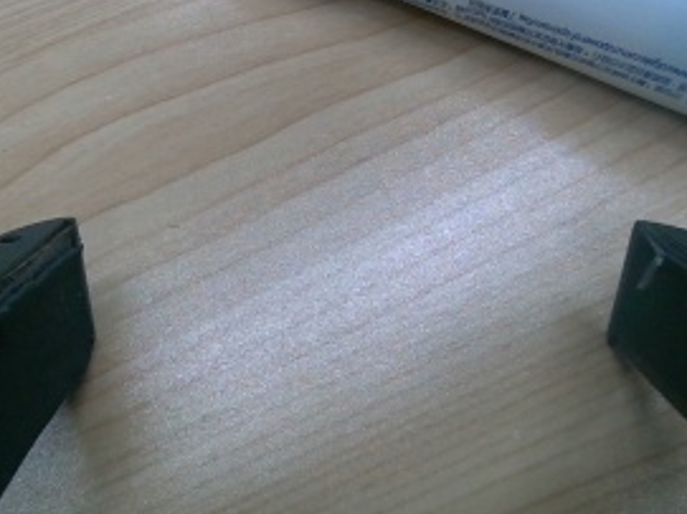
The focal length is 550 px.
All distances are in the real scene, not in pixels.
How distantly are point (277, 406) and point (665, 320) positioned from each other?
0.061 metres

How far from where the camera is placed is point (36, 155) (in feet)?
0.361

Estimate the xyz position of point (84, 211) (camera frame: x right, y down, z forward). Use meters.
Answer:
(-0.052, -0.009, 0.106)

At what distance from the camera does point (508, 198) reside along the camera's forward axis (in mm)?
116

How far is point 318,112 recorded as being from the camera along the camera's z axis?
12.0 cm

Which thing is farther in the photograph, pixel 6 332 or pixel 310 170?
pixel 310 170

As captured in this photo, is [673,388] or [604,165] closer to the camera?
[673,388]

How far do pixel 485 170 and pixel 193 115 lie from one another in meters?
0.064

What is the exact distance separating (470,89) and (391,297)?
0.053 metres

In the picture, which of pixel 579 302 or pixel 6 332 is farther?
pixel 579 302

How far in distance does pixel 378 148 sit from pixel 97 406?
2.93 inches

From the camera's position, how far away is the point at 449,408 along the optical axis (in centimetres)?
9.8

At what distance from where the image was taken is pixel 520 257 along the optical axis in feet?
0.364

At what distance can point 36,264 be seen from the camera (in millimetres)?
65

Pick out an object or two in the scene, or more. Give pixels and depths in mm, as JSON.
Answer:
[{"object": "tube", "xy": [655, 24], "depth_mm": 105}]

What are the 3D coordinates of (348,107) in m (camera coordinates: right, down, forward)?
(0.001, -0.033, 0.121)

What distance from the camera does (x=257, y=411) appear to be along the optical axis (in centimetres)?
9.5

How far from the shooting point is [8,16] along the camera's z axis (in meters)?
0.123
